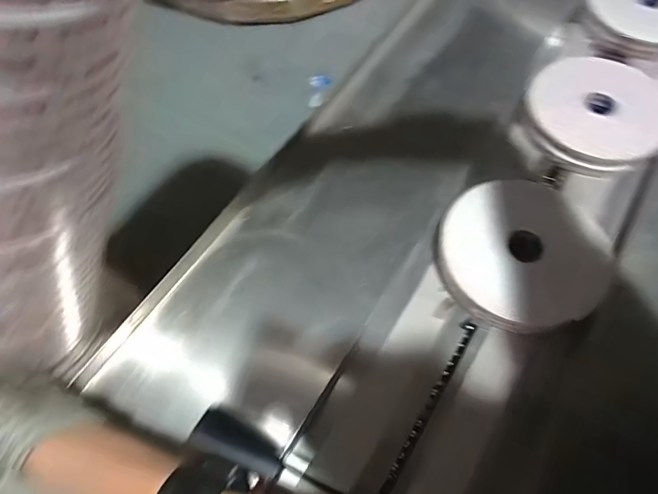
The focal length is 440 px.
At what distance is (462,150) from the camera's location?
1.984 feet

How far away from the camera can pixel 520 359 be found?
50.7 cm

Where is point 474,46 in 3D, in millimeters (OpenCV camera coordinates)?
(226, -311, 683)

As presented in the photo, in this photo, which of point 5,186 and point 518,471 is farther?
point 518,471

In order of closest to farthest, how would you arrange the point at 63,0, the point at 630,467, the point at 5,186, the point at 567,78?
the point at 63,0 < the point at 5,186 < the point at 630,467 < the point at 567,78

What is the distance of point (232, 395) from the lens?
0.446 metres

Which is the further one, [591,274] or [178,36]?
[178,36]

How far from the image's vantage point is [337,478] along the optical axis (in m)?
0.425

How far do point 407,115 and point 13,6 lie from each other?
51.1cm

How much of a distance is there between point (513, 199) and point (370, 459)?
332mm

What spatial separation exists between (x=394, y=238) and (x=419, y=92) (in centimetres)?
23.1

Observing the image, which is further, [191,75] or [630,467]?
[191,75]

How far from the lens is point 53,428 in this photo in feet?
1.040

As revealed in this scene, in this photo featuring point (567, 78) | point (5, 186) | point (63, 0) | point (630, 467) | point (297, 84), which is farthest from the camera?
point (297, 84)

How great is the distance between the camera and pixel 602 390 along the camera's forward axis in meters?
0.473

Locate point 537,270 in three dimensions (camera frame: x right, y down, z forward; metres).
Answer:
(0.232, 0.026, 0.489)

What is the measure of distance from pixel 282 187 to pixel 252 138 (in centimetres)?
38.2

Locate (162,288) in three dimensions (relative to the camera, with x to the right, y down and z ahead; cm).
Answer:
(-18.6, 4.6, 49.0)

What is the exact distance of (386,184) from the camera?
1.776ft

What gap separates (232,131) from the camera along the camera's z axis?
89.5 centimetres

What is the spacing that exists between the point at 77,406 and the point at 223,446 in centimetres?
12.8

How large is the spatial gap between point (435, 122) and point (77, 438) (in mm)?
536

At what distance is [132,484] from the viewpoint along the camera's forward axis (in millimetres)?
288
